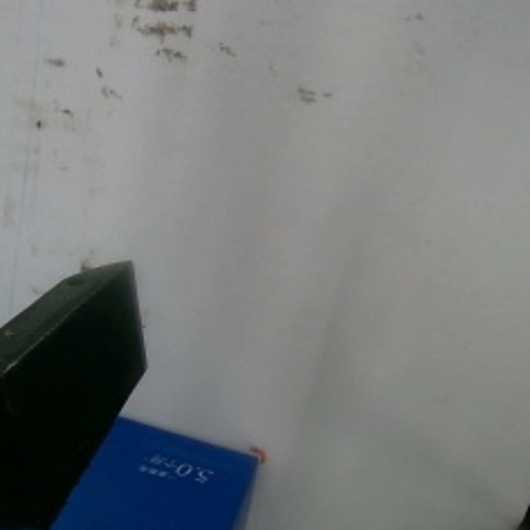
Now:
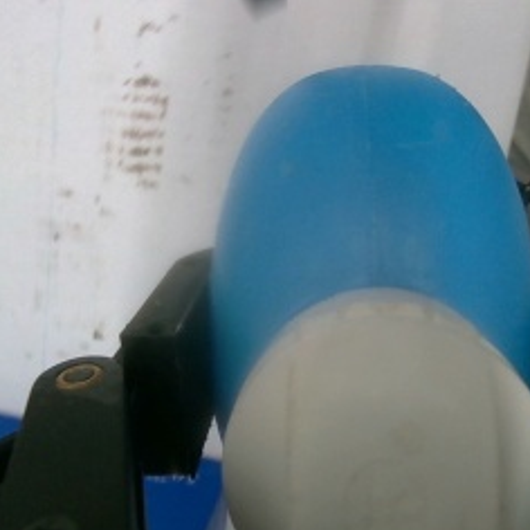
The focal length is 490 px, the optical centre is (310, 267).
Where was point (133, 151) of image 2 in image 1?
[155, 4]
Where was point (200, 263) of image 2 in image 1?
moved
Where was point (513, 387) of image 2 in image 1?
moved
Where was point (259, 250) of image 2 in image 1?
moved
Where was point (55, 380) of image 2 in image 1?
on the gripper
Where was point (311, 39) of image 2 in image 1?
out of view
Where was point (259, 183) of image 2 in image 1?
moved
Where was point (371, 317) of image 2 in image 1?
out of view
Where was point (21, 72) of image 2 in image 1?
out of view
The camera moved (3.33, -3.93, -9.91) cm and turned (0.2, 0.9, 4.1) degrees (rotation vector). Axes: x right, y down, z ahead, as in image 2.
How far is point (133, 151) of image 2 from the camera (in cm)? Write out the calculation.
In image 1: (155, 4)
Lens distortion: small
Without the rotation = (155, 4) rotated by (-0.2, -0.9, -4.1) degrees = (128, 17)
Disparity in y = 17 - 151 = -134 px
Pixels from centre = 17 - 267 = -250 px
Depth = (focal length · move down - pixels from centre · move ahead) / disparity = (490 · (-3.93) - (-250) · (-9.91)) / (-134) = (-1925.7 - 2477.5) / (-134) = -4403.2 / (-134) = 32.9 cm
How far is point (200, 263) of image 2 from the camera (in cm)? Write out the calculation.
In image 1: it moved, so can't triangulate
Estimated depth ≈ 10.0 cm
